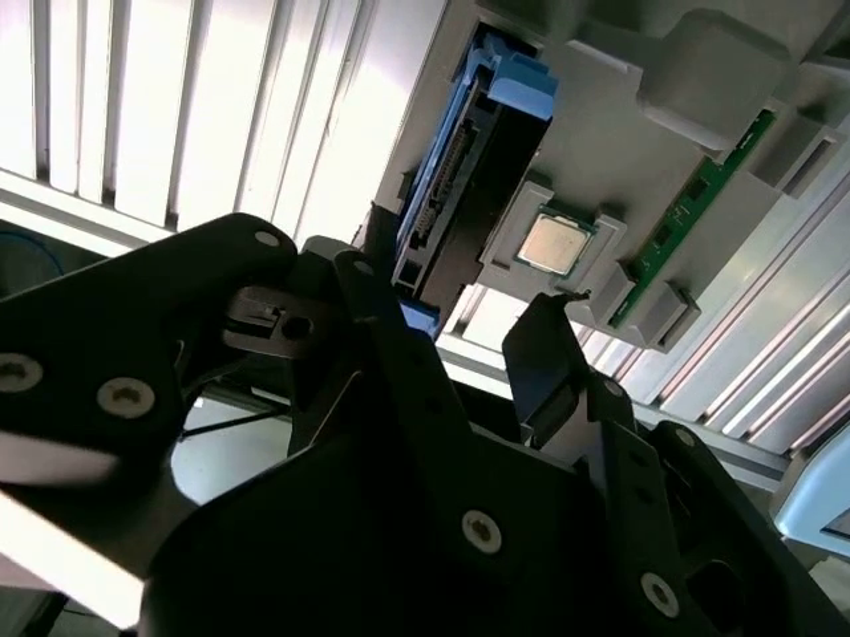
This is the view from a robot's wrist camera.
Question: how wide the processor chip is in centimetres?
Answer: 3.2 cm

